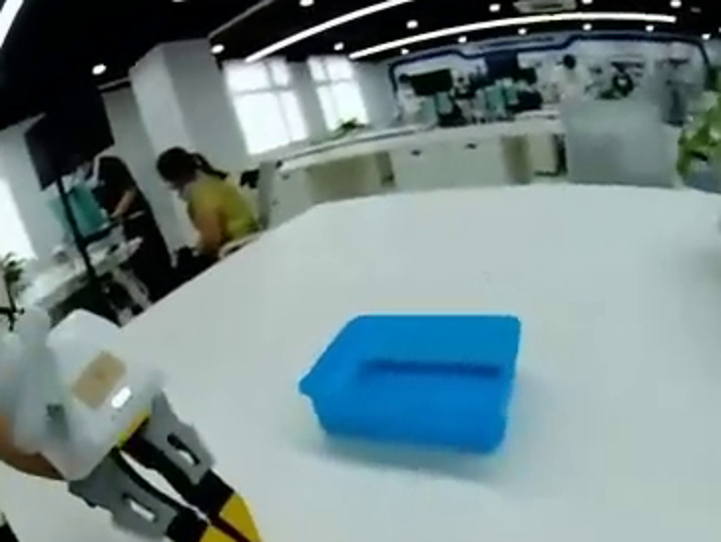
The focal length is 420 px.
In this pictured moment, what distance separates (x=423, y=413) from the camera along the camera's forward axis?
29.3 centimetres

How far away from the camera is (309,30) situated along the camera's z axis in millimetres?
4767

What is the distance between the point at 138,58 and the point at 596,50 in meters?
5.16

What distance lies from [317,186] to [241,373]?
9.845 ft

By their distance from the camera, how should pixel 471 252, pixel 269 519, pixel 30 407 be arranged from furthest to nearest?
pixel 471 252
pixel 269 519
pixel 30 407

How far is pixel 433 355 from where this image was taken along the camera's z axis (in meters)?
0.40

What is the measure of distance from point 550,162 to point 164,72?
399.0 cm

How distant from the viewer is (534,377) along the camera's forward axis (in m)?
0.35

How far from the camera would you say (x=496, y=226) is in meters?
0.76

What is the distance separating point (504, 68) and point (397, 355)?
5519 millimetres

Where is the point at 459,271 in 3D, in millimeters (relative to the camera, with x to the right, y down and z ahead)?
(144, -1, 607)

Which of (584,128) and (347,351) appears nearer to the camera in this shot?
(347,351)

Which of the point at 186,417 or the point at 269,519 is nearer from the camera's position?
the point at 269,519

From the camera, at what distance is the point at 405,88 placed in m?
5.39

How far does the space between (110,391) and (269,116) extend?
5.77 m

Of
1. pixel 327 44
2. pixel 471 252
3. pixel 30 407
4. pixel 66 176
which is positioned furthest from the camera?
pixel 327 44

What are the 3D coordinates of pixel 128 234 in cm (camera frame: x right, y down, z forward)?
(-135.5, -26.9, 222.5)

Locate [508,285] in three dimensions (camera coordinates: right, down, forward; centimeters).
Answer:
(19.5, 1.5, 53.2)

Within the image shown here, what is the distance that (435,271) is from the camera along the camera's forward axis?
623 millimetres

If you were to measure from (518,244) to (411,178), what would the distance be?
2283mm

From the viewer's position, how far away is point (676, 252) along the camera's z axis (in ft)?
1.70

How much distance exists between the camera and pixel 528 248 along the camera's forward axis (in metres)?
0.63

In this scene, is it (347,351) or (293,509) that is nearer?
(293,509)
